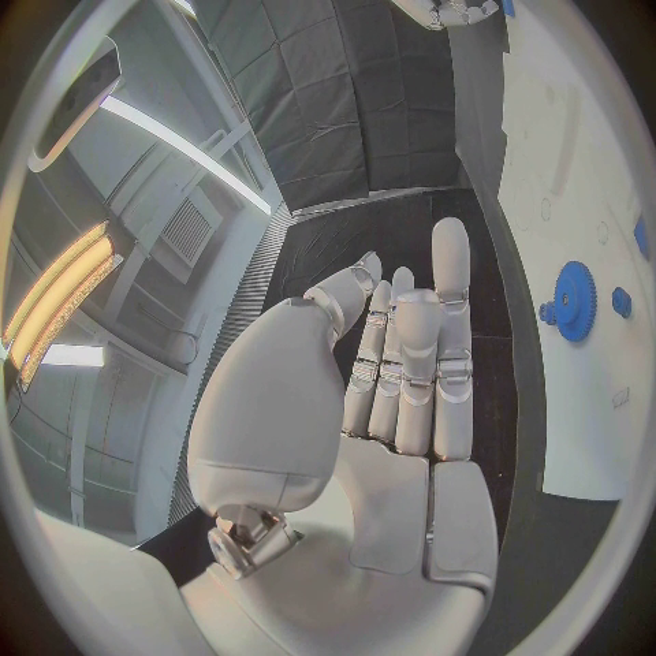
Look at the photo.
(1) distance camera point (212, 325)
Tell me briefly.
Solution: Estimated at 50.6in.
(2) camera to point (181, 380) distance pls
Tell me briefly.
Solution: Roughly 46.3in.
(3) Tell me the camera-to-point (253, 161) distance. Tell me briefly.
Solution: Depth: 85.7in.
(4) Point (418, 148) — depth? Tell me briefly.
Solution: I'd estimate 32.3in.
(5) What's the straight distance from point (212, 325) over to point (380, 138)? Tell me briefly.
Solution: I'd say 61.7in.
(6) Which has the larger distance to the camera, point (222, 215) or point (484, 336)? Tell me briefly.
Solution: I'd go with point (222, 215).
